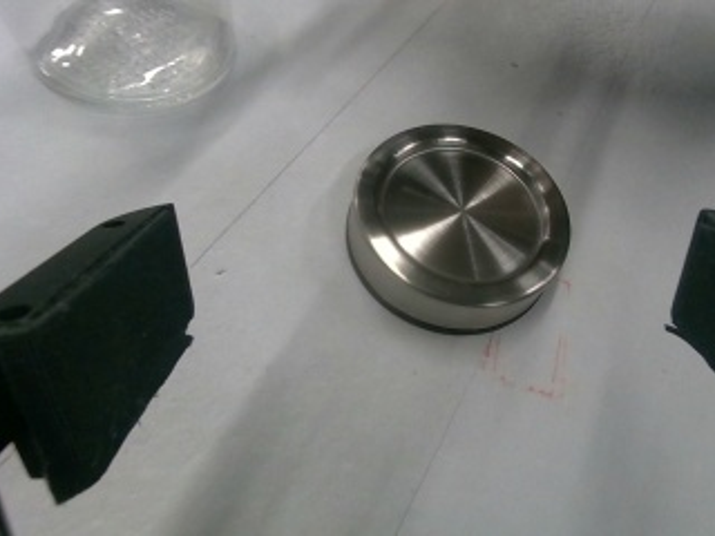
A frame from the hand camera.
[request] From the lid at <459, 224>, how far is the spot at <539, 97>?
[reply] 0.101 m
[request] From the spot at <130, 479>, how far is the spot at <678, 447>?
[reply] 0.155 m
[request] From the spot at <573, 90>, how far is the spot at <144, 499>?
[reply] 0.227 m
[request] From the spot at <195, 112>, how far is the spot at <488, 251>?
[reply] 0.121 m
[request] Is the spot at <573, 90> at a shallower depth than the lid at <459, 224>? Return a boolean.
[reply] false
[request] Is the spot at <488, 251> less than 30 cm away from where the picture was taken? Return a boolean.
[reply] true
